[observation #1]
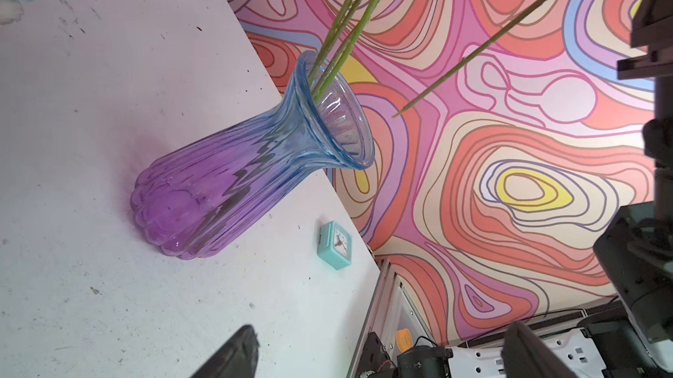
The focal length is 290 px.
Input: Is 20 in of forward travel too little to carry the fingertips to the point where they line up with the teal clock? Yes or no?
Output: no
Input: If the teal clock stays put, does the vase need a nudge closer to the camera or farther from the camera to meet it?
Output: farther
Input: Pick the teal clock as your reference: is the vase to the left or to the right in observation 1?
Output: left
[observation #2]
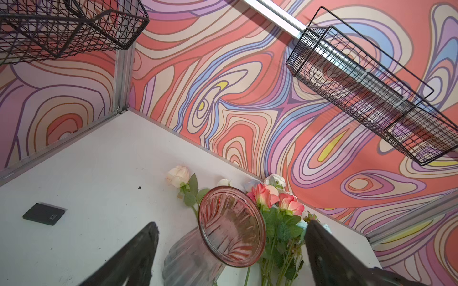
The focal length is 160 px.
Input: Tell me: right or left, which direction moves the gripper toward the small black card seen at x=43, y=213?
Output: left
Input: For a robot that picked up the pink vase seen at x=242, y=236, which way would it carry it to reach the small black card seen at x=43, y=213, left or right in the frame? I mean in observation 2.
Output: left
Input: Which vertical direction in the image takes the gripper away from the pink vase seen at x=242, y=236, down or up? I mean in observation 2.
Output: up
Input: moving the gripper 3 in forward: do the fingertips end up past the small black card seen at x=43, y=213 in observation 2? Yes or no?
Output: no
